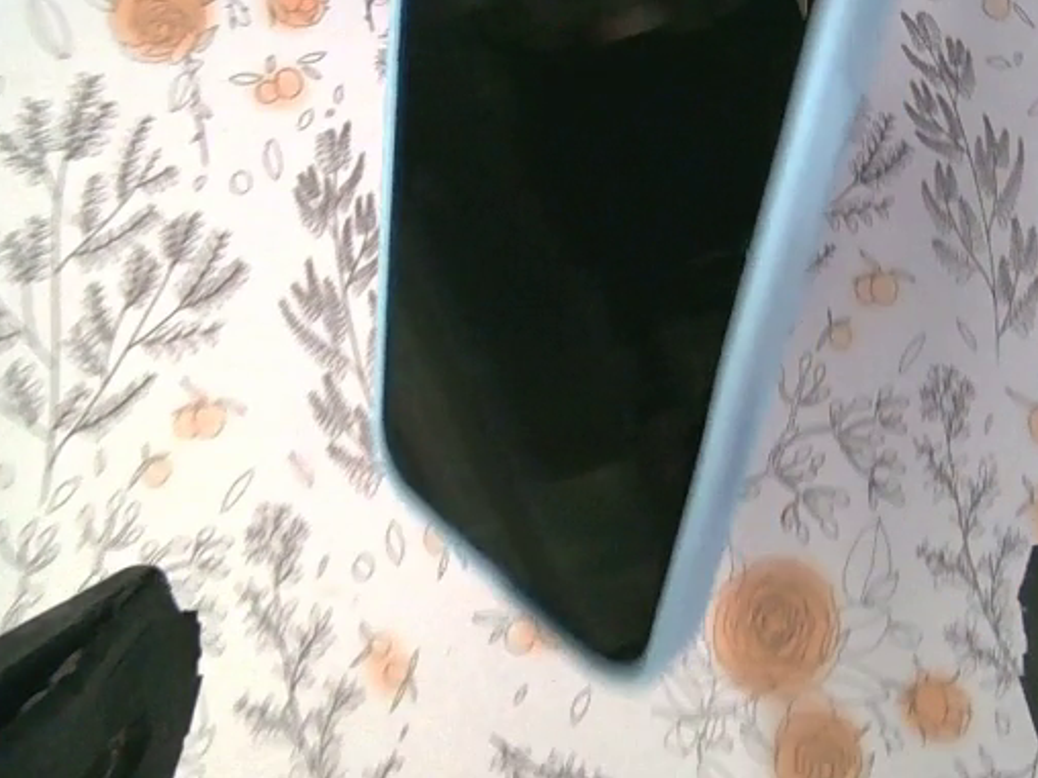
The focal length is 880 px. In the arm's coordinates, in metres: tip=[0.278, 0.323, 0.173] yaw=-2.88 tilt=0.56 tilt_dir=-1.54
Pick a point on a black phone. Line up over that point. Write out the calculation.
Black phone: at (605, 5)
Spot straight below the gripper: (582, 550)
Error right in the picture ≈ 0.001 m
Error up in the picture ≈ 0.072 m
Picture right, in the arm's axes = (cos(yaw), sin(yaw)) = (cos(-2.88), sin(-2.88)) = (-0.966, -0.259)
Picture up, in the arm's axes = (-sin(yaw), cos(yaw)) = (0.259, -0.966)
Move = error right * picture right + error up * picture up = 0.001 * (-0.966, -0.259) + 0.072 * (0.259, -0.966) = (0.018, -0.070) m
Target = tip + move = (0.278, 0.323) + (0.018, -0.070) = (0.296, 0.253) m
Length of the move = sqrt(0.018^2 + (-0.070)^2) = 0.072 m
Already lined up (within 0.02 m)? 0.072 >= 0.02, so no
